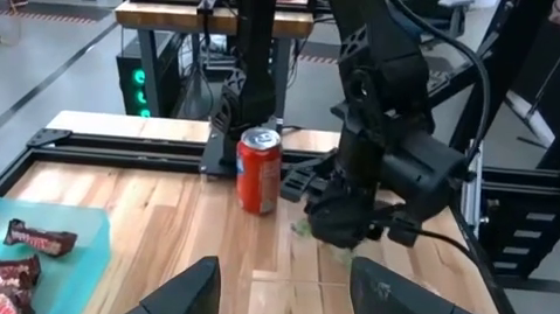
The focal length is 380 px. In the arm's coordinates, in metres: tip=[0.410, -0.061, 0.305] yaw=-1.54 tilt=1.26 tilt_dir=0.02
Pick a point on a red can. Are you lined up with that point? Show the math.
Red can: pixel (258, 145)
Spot straight below the gripper: below the picture
Error right in the picture ≈ -0.002 m
Error up in the picture ≈ 0.395 m
Picture right, in the arm's axes = (cos(yaw), sin(yaw)) = (cos(-1.54), sin(-1.54)) = (0.031, -1.000)
Picture up, in the arm's axes = (-sin(yaw), cos(yaw)) = (1.000, 0.031)
Move = error right · picture right + error up · picture up = -0.002 · (0.031, -1.000) + 0.395 · (1.000, 0.031) = (0.395, 0.014) m
New position = tip + move = (0.410, -0.061) + (0.395, 0.014) = (0.805, -0.047) m
Distance to move = √(0.395² + 0.014²) = 0.395 m
Lined up (within 0.02 m)? 0.395 ≥ 0.02, so no
